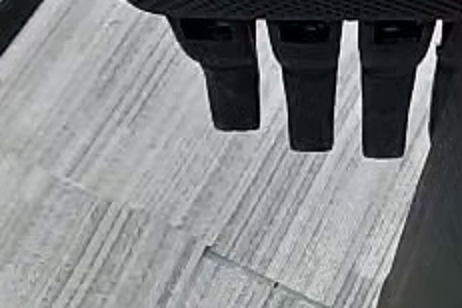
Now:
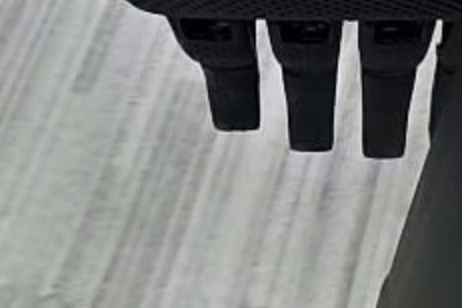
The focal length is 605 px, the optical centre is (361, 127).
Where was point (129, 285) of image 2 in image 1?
[249, 231]
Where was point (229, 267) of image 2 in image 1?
[343, 233]
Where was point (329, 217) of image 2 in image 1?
hidden
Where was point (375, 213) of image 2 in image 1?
out of view
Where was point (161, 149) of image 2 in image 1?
hidden
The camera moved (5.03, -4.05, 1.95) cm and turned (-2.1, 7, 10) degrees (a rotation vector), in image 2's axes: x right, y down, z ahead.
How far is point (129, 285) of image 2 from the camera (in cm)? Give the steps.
Same point in image 1: (249, 231)
Lens distortion: small
Corrected for the turn = (249, 231) rotated by (2.1, -7, -10) degrees = (190, 236)
Parallax in x = 190 − 129 = 61 px
Pixels from centre = 190 − 361 = -171 px
Depth = (focal length × move right − pixels from centre × move ahead) / parallax = (605 × 5.03 − (-171) × 1.95) / 61 = (3043.15 − (-333.45)) / 61 = 3376.6 / 61 = 55.4 cm
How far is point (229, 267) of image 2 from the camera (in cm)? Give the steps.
Same point in image 1: (343, 233)
Lens distortion: small
Corrected for the turn = (343, 233) rotated by (2.1, -7, -10) degrees = (286, 219)
Parallax in x = 286 − 229 = 57 px
Pixels from centre = 286 − 361 = -75 px
Depth = (focal length × move right − pixels from centre × move ahead) / parallax = (605 × 5.03 − (-75) × 1.95) / 57 = (3043.15 − (-146.25)) / 57 = 3189.4 / 57 = 56.0 cm
